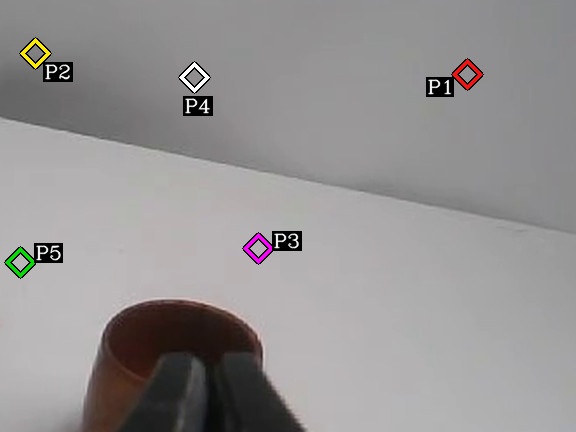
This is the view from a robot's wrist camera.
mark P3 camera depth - 23.4 in
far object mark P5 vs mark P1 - Mark P1
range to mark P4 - 29.0 in
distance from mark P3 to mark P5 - 6.5 in
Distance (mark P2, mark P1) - 14.6 in
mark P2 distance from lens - 29.6 in
